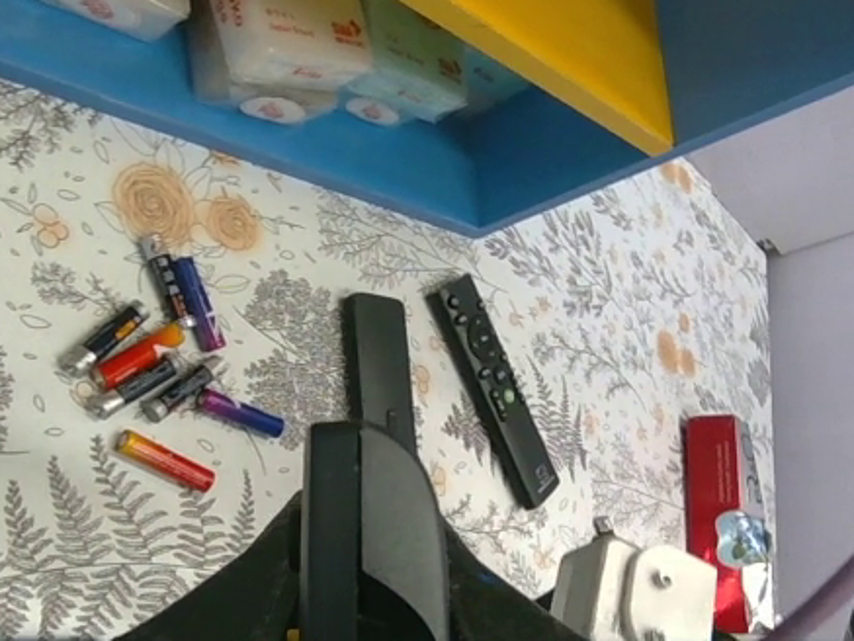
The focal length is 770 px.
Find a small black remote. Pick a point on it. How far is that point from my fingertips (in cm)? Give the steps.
Where the fingertips would meet: pixel (366, 514), depth ≈ 14.9 cm
Small black remote: pixel (473, 344), depth ≈ 46.3 cm
Forward = object depth - fingertip depth = 46.3 - 14.9 = 31.4 cm
Right of the fingertips ≈ 6.2 cm
Down from the fingertips ≈ -6.4 cm
Total distance = sqrt(forward^2 + right^2 + down^2) = sqrt(31.4^2 + 6.2^2 + (-6.4)^2) = 32.6 cm
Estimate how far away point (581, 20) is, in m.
0.345
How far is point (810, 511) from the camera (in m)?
0.824
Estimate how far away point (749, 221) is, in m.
0.910
